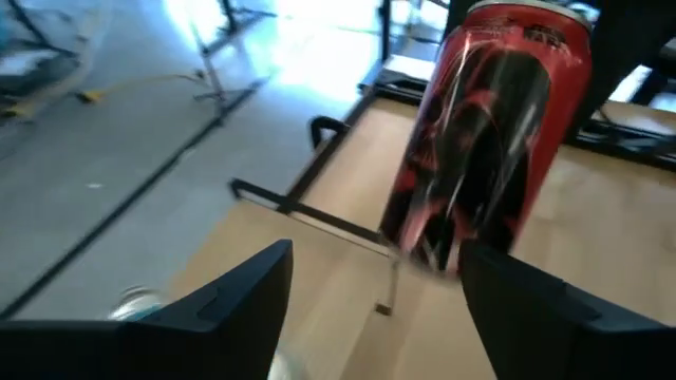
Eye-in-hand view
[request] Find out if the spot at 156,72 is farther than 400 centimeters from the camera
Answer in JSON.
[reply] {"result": false}
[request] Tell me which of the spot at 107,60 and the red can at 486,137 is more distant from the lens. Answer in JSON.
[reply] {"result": "spot at 107,60"}
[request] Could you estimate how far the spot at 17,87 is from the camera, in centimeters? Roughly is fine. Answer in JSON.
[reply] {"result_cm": 241}
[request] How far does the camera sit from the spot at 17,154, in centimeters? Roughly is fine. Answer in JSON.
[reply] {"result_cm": 203}
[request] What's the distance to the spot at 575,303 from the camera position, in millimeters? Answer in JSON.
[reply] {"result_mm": 64}
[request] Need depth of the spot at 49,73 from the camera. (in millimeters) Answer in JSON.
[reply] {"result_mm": 2576}
